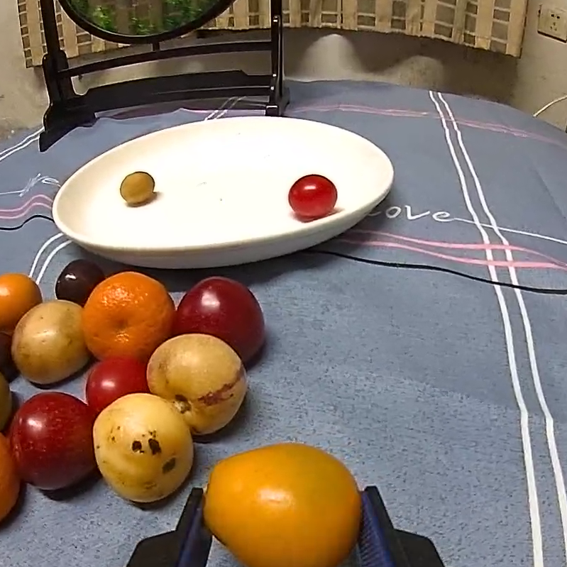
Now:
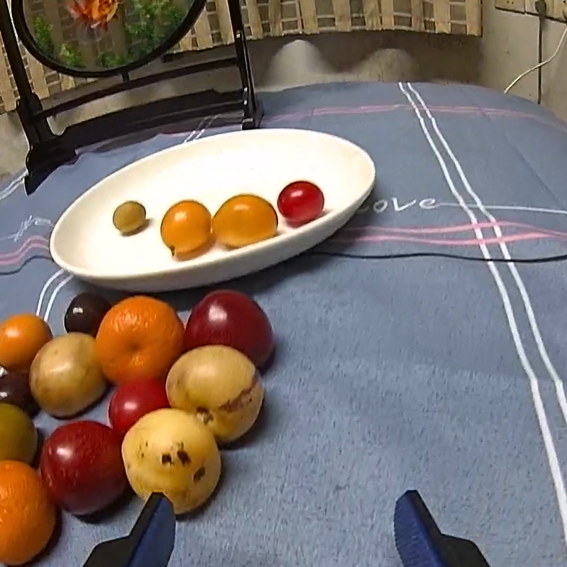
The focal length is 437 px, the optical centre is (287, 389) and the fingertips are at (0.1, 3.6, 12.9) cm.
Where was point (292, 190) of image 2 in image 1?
[306, 183]
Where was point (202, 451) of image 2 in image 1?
[175, 442]
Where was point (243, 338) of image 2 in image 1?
[233, 330]
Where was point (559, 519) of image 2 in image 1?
[531, 560]
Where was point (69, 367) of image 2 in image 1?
[53, 334]
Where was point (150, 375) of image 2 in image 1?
[133, 354]
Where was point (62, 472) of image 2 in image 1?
[30, 444]
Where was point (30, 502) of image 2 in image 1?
out of view
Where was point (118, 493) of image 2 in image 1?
[85, 473]
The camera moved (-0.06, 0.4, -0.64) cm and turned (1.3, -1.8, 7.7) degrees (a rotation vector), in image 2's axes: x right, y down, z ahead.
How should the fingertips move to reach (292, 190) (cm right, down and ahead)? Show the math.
Same point in image 1: (306, 183)
Lens distortion: too large to triangulate
Depth: about 27.4 cm
Right of the camera: about 0.4 cm
Down from the camera: about -13.5 cm
From the fingertips = (right, down, depth) - fingertips = (0.4, -13.5, 27.4) - (0.1, 3.6, 12.9) = (0.3, -17.1, 14.5) cm
Is that point where the fingertips would close? no
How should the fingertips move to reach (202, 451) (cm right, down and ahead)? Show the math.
Same point in image 1: (175, 442)
Lens distortion: small
Without the rotation = (175, 442) rotated by (-1.3, 1.8, -7.7) degrees = (198, 465)
Disparity in y = 465 - 451 = 14 px
Pixels from centre = 465 - 389 = 76 px
Depth = (focal length * move down - pixels from centre * move ahead) / disparity = (437 * 0.4 - 76 * (-0.64)) / 14 = (174.8 - (-48.64)) / 14 = 223.44 / 14 = 16.0 cm
Right of the camera = (x - centre x) * depth / focal length = (202 - 287) * 16.0 / 437 = -3.1 cm
Down from the camera = (y - centre y) * depth / focal length = (451 - 389) * 16.0 / 437 = 2.3 cm
From the fingertips = (right, down, depth) - fingertips = (-3.1, 2.3, 16.0) - (0.1, 3.6, 12.9) = (-3.2, -1.3, 3.1) cm
Is that point where the fingertips would close? no
